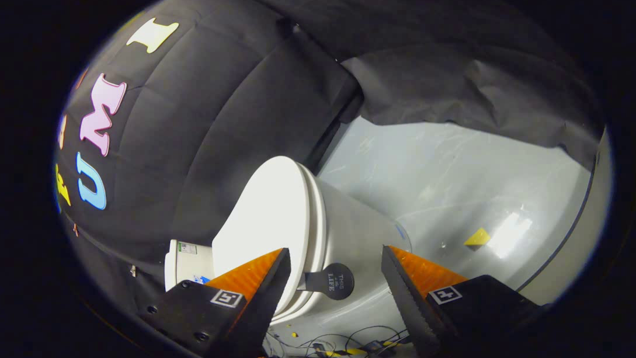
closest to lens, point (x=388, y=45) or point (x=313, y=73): point (x=388, y=45)
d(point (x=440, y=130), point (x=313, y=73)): 25 inches
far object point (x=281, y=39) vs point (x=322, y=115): point (x=322, y=115)
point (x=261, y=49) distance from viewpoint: 22 inches
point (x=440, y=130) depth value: 25 inches
